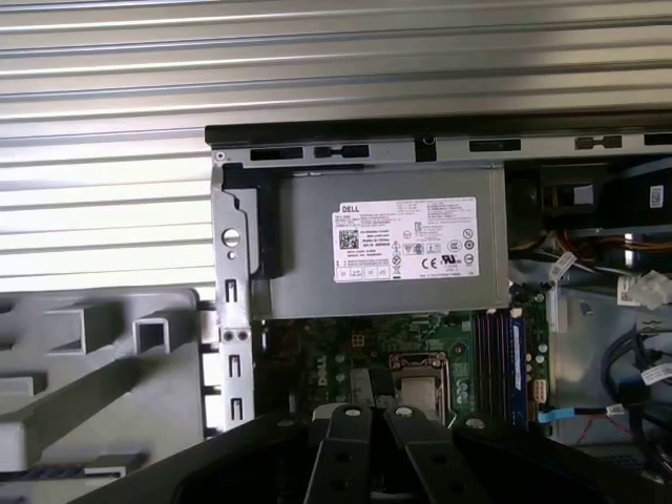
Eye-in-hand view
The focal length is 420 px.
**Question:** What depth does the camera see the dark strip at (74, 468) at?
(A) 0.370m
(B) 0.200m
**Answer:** (A)

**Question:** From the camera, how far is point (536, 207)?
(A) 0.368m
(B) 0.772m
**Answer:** (A)

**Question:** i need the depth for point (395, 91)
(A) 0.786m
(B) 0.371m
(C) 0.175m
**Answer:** (B)

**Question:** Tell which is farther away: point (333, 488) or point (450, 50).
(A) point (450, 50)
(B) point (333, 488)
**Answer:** (A)

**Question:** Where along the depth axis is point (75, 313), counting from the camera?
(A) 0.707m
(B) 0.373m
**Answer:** (B)

